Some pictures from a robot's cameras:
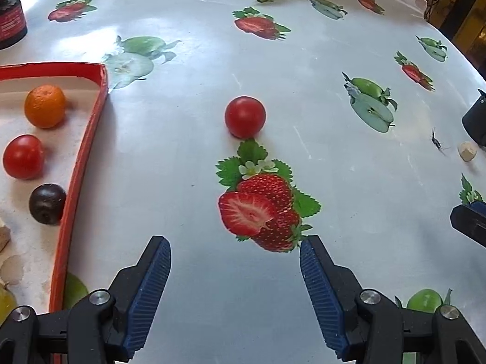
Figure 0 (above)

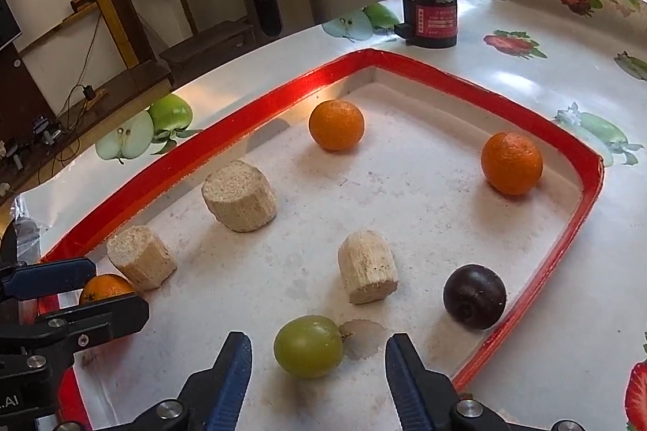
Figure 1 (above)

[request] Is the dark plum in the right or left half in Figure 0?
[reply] Left
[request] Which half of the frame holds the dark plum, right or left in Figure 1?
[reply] Right
